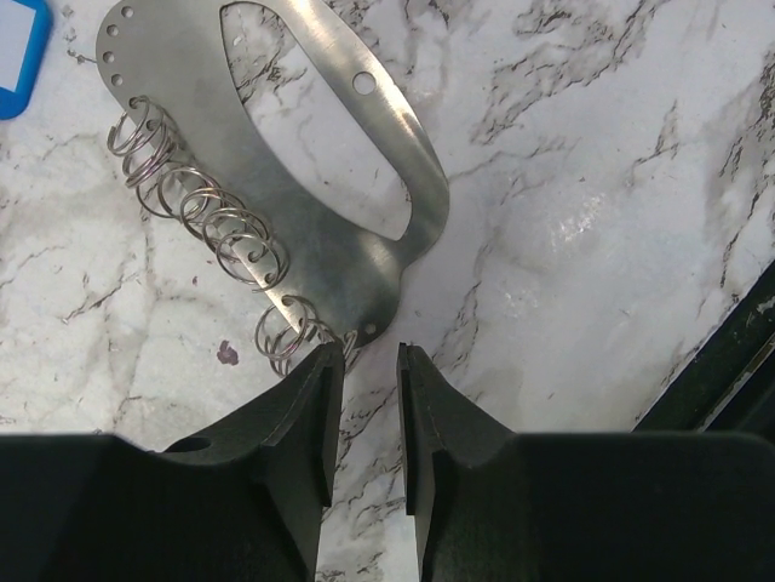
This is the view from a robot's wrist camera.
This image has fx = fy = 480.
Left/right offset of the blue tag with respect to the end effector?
From here, 123 mm left.
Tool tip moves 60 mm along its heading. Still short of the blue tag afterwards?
Yes
